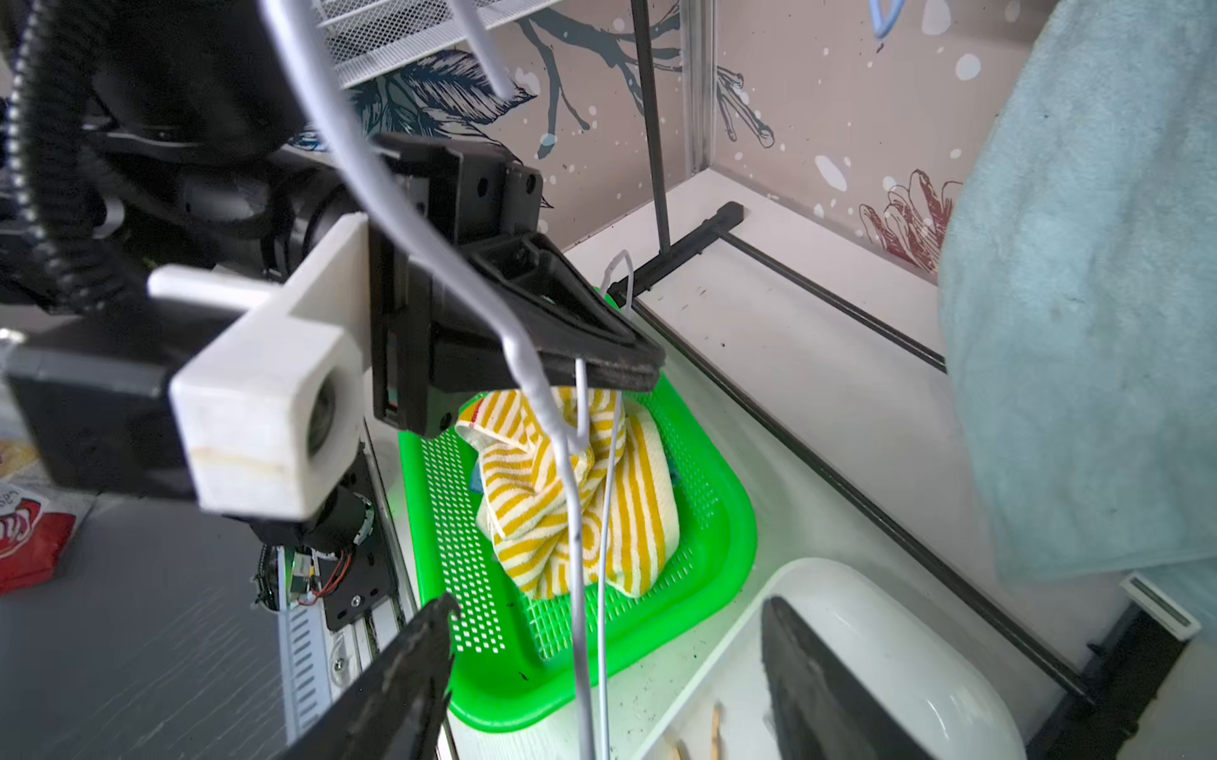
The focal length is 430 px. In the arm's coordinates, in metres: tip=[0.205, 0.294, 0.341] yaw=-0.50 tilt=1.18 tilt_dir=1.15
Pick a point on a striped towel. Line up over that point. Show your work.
Striped towel: at (521, 513)
Where the gripper would land: (678, 718)
Error right in the image ≈ -0.120 m
Error up in the image ≈ 0.132 m
Image right, in the arm's axes = (cos(yaw), sin(yaw)) = (cos(-0.50), sin(-0.50)) = (0.878, -0.479)
Image up, in the arm's axes = (-sin(yaw), cos(yaw)) = (0.479, 0.878)
Move = error right * image right + error up * image up = -0.120 * (0.878, -0.479) + 0.132 * (0.479, 0.878) = (-0.042, 0.173) m
Target = tip + move = (0.205, 0.294) + (-0.042, 0.173) = (0.163, 0.467) m
Length of the move = sqrt((-0.042)^2 + 0.173^2) = 0.178 m
Lined up already (within 0.02 m)? 0.178 >= 0.02, so no
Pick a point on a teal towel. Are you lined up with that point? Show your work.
Teal towel: at (1079, 254)
Where the gripper would land: (678, 718)
Error right in the image ≈ 0.278 m
Error up in the image ≈ 0.206 m
Image right, in the arm's axes = (cos(yaw), sin(yaw)) = (cos(-0.50), sin(-0.50)) = (0.878, -0.479)
Image up, in the arm's axes = (-sin(yaw), cos(yaw)) = (0.479, 0.878)
Move = error right * image right + error up * image up = 0.278 * (0.878, -0.479) + 0.206 * (0.479, 0.878) = (0.343, 0.048) m
Target = tip + move = (0.205, 0.294) + (0.343, 0.048) = (0.548, 0.342) m
Length of the move = sqrt(0.343^2 + 0.048^2) = 0.346 m
Lined up (within 0.02 m)? 0.346 >= 0.02, so no
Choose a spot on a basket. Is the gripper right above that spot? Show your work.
Basket: at (513, 671)
Where the gripper would land: (678, 718)
Error right in the image ≈ -0.137 m
Error up in the image ≈ 0.031 m
Image right, in the arm's axes = (cos(yaw), sin(yaw)) = (cos(-0.50), sin(-0.50)) = (0.878, -0.479)
Image up, in the arm's axes = (-sin(yaw), cos(yaw)) = (0.479, 0.878)
Move = error right * image right + error up * image up = -0.137 * (0.878, -0.479) + 0.031 * (0.479, 0.878) = (-0.105, 0.093) m
Target = tip + move = (0.205, 0.294) + (-0.105, 0.093) = (0.100, 0.387) m
Length of the move = sqrt((-0.105)^2 + 0.093^2) = 0.140 m
Lined up (within 0.02 m)? 0.140 >= 0.02, so no
